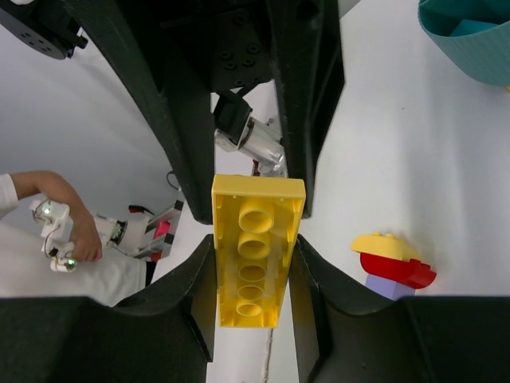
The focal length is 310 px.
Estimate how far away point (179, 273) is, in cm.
9.5
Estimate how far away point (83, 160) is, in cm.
150.6
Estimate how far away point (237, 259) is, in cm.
12.9
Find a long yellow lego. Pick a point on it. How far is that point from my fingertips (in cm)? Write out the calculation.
Where the fingertips would meet: pixel (254, 241), depth ≈ 14.9 cm
Long yellow lego: pixel (257, 211), depth ≈ 10.7 cm
Forward = object depth − fingertip depth = 10.7 − 14.9 = -4.2 cm
Right of the fingertips ≈ 0.2 cm
Down from the fingertips ≈ -1.6 cm
Distance = √(forward² + right² + down²) = √((-4.2)² + 0.2² + (-1.6)²) = 4.5 cm
